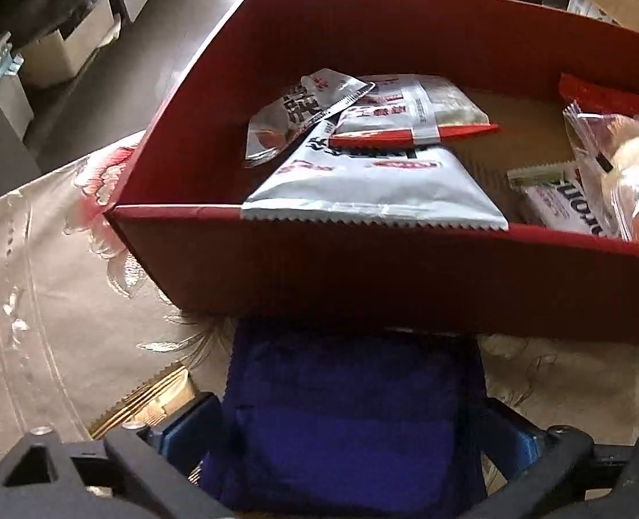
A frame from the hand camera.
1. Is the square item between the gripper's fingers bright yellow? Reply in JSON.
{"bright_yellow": false, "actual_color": "dark blue"}
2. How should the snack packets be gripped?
Gently, to avoid crushing the contents
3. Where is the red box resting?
The red box is on a table covered with a patterned cloth.
4. Is pixel <211, 506> less than 30mm away from where the picture was taken? Return a boolean.
False
5. What's the z-distance of the red cardboard box @ <461, 277> from the camera, in mm?
126mm or so.
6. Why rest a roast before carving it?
So it keeps more of its juices
7. Is pixel <180, 25> more distant from the camera than 2000mm? Return a boolean.
False
